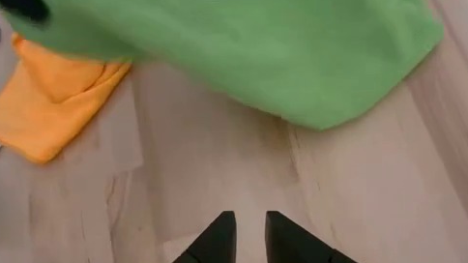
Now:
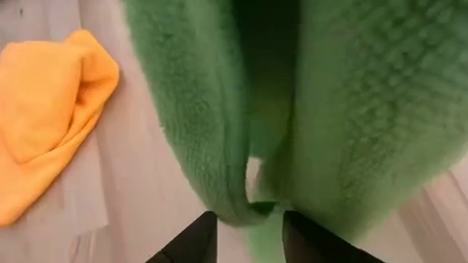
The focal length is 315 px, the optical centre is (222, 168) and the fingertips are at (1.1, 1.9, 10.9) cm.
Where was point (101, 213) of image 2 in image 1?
[136, 154]
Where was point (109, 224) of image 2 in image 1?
[144, 165]
